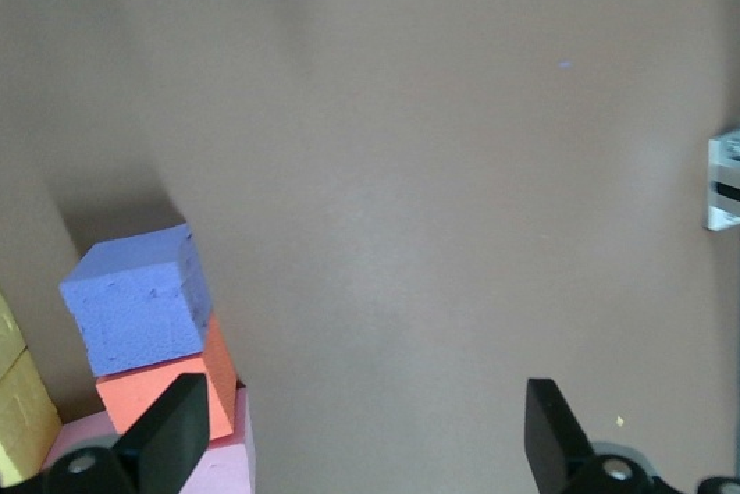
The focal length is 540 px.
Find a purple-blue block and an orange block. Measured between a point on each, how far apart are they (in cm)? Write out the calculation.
Purple-blue block: pixel (137, 294), depth ~ 28.8 cm
Orange block: pixel (130, 391), depth ~ 30.4 cm
Offset across the image ~ 5.9 cm
Depth offset = 30.4 - 28.8 = 1.6 cm
Total distance = sqrt(offset across the image**2 + depth offset**2) = sqrt(5.9**2 + 1.6**2) = 6.1 cm
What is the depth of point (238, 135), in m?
0.335
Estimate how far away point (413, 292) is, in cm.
39.9
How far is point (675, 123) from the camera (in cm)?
41.1
